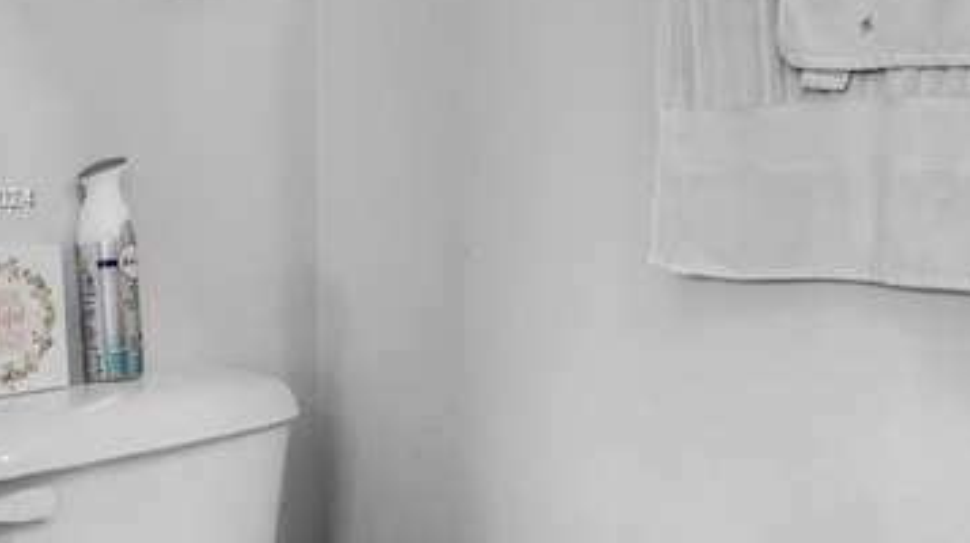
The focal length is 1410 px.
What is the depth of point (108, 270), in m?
1.330
